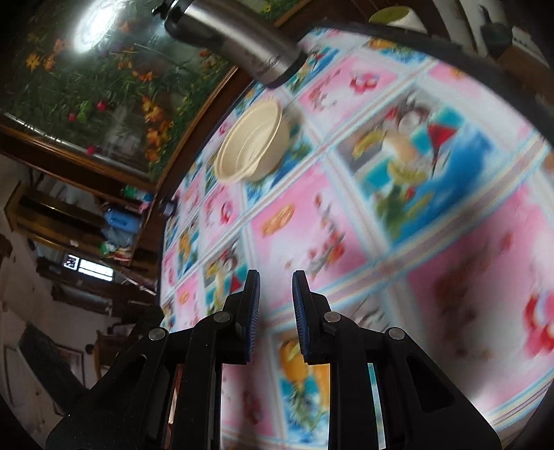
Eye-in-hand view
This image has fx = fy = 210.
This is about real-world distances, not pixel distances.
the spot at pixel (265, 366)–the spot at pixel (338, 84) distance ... 36.3 cm
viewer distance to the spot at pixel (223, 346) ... 6.9 cm
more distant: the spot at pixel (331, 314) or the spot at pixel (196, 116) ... the spot at pixel (196, 116)
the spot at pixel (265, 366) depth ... 19.4 cm
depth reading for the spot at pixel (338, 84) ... 23.8 cm
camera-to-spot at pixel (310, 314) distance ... 8.2 cm
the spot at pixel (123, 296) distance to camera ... 291.9 cm
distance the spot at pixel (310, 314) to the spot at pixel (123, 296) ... 406.4 cm
